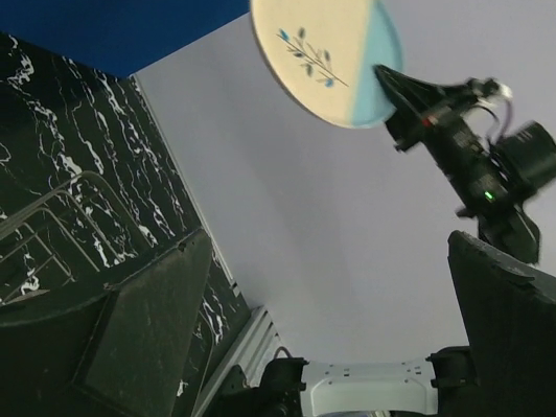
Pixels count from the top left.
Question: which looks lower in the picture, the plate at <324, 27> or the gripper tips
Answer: The gripper tips

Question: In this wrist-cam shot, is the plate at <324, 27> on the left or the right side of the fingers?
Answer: left

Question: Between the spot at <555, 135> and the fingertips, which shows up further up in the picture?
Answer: The spot at <555, 135>

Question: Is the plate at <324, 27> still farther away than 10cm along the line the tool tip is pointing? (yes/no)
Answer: Yes

